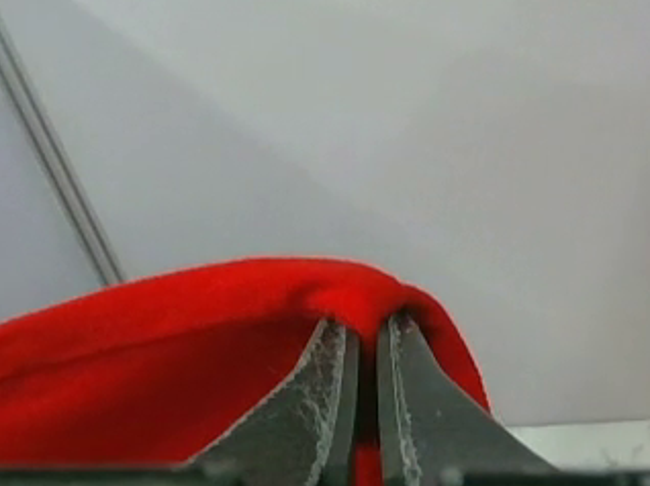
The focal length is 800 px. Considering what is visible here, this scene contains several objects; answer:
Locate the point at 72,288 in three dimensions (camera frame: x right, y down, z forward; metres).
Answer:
(-0.367, 0.066, 1.201)

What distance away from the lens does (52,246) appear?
46.57 inches

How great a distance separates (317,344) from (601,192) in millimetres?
815

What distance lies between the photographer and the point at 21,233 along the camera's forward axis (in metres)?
1.142

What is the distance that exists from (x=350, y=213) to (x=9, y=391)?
858 mm

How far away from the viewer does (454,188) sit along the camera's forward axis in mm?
948

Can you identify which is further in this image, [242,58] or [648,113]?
[242,58]

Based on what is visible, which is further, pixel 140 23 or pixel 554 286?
pixel 140 23

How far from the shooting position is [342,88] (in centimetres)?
95.0

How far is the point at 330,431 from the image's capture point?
0.089m

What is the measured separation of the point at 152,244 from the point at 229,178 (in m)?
0.191

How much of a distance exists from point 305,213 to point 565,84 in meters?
0.381

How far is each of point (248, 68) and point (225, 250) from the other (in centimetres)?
27.4

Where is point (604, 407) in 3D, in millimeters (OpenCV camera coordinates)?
(355, 209, 1000)

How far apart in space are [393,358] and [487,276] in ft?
2.929

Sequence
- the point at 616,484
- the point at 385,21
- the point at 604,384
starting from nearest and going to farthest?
the point at 616,484
the point at 385,21
the point at 604,384

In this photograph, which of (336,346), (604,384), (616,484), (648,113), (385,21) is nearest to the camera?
(616,484)

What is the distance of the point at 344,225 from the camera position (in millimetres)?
1040

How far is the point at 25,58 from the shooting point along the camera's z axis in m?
1.140

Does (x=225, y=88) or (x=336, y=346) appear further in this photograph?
(x=225, y=88)

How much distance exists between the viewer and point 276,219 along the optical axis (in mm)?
1082

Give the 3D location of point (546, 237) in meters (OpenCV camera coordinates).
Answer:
(0.261, -0.006, 0.925)

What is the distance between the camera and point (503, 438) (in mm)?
85
